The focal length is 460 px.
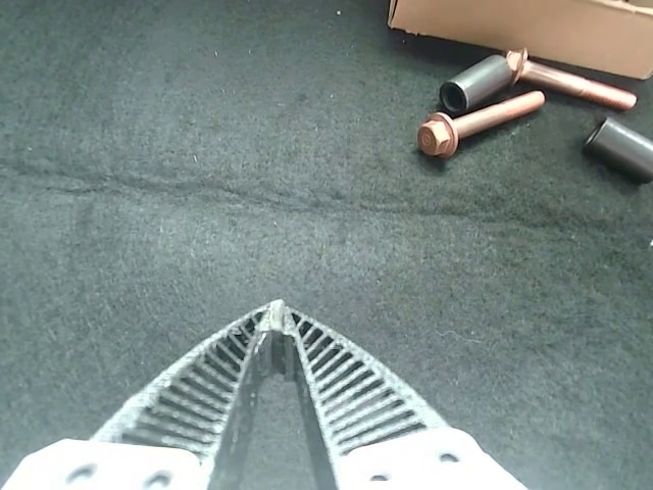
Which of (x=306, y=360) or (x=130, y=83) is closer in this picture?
(x=306, y=360)

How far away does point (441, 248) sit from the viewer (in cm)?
19.4

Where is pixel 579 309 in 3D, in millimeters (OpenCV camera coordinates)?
(102, 27, 188)

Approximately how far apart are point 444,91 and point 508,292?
101 mm

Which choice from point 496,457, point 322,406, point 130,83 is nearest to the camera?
point 322,406

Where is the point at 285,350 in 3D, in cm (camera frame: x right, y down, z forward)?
(-1.1, 2.9, 12.3)

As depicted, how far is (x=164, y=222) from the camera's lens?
18.5 cm

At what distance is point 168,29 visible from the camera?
0.756ft

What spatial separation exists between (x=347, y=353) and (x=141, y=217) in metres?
0.116

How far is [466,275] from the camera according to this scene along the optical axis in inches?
7.46

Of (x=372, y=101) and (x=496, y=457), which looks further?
(x=372, y=101)

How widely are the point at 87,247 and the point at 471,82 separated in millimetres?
182

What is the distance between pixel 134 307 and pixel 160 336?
0.049 feet

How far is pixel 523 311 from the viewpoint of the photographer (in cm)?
18.5

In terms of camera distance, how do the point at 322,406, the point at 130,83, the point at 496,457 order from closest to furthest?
the point at 322,406 < the point at 496,457 < the point at 130,83

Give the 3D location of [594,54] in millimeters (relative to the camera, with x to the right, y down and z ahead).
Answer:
(142, -100, 245)

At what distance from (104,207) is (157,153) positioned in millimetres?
32

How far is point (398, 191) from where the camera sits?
0.668ft

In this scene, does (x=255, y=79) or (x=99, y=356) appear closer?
(x=99, y=356)

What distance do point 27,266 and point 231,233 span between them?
7.5 cm

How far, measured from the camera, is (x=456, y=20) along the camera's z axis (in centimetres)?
23.9

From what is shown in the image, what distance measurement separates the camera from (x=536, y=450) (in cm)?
16.2

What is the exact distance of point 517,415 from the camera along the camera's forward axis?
167 mm
